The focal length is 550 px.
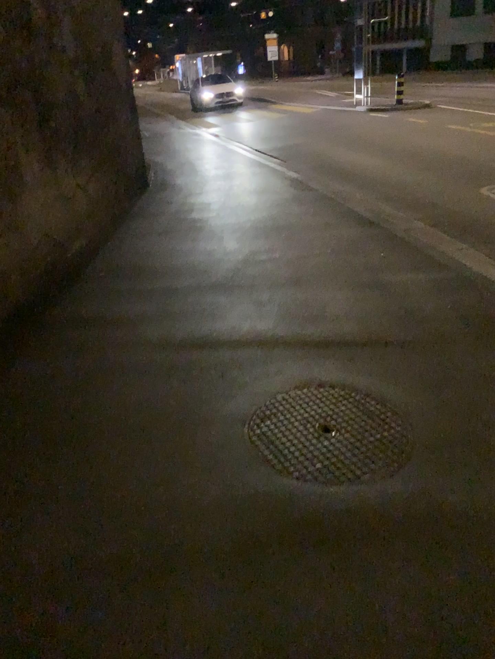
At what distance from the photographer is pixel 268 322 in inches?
135

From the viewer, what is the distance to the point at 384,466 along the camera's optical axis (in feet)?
7.04

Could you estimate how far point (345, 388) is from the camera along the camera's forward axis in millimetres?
2686

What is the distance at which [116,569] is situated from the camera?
1.75 meters

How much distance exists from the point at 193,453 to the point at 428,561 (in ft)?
3.27

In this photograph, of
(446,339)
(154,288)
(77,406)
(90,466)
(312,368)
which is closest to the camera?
(90,466)

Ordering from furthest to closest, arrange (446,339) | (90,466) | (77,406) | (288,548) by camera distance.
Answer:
(446,339) → (77,406) → (90,466) → (288,548)

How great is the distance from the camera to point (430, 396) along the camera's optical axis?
257 centimetres

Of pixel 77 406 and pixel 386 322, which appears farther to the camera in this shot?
pixel 386 322

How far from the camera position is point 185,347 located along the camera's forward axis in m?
3.15

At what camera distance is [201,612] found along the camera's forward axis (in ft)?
5.24

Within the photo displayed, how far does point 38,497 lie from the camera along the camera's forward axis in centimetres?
210

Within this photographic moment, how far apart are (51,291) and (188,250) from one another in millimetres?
1258

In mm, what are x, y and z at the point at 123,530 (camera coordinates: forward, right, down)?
(1906, -428, 726)

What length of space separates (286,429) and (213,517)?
0.59m

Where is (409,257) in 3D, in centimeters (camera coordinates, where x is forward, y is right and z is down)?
(444, 133, -53)

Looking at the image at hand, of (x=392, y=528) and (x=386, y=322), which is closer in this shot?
(x=392, y=528)

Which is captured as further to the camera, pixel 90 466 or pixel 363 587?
pixel 90 466

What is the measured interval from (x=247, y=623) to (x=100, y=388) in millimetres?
1534

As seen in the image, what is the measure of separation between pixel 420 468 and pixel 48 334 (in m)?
2.36

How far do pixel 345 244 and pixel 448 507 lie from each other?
3177 millimetres

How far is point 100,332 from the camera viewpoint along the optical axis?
3412 millimetres

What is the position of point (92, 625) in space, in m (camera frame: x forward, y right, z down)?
(1.57, -0.44, 0.87)
